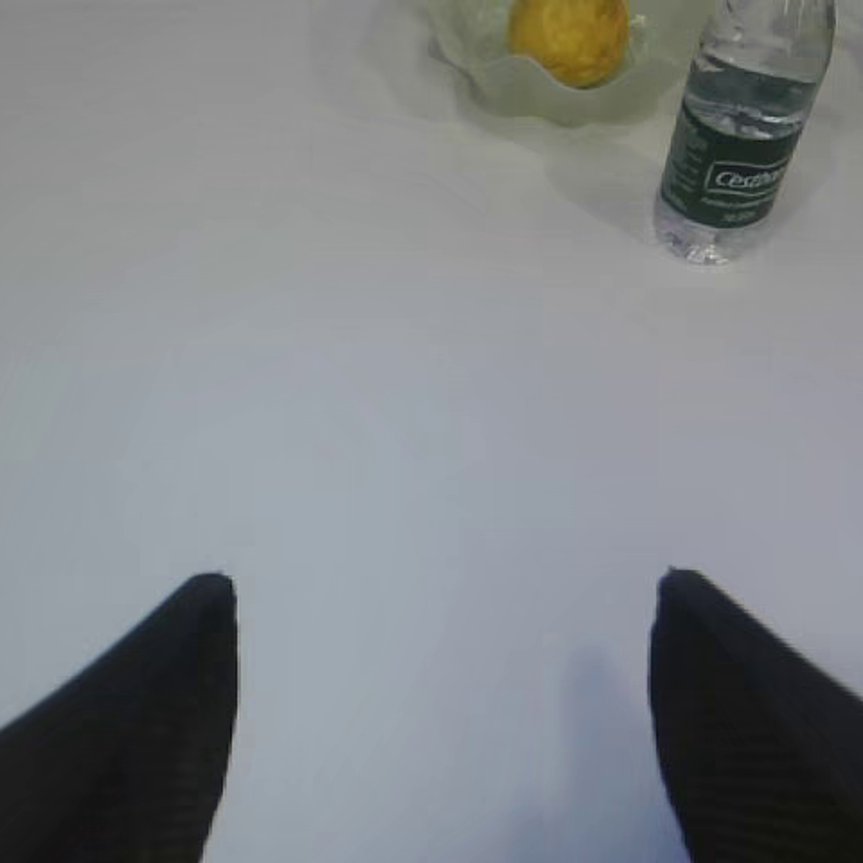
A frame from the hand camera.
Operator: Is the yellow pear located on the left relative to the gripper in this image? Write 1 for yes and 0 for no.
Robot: 0
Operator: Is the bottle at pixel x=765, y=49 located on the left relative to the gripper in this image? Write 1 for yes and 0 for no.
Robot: 0
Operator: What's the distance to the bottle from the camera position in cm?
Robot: 35.7 cm
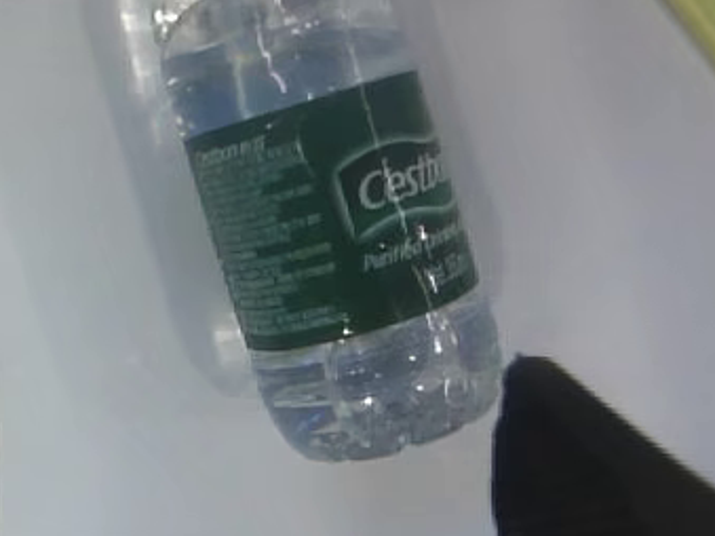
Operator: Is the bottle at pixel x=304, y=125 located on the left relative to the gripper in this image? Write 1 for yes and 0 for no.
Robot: 0
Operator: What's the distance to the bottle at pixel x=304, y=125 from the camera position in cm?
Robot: 22.8 cm
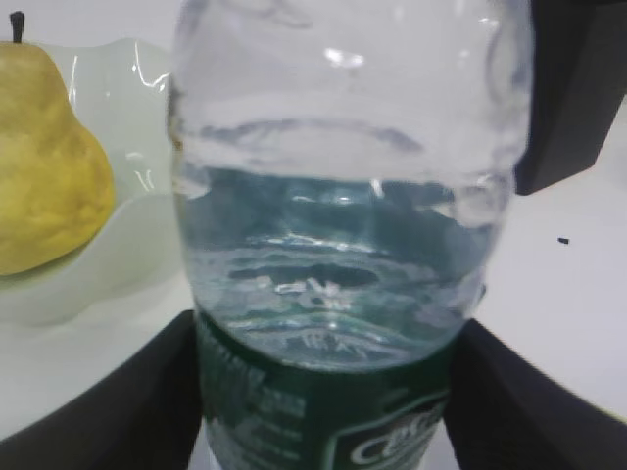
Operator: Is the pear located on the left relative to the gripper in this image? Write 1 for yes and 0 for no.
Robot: 1
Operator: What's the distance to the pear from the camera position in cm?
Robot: 18.1 cm
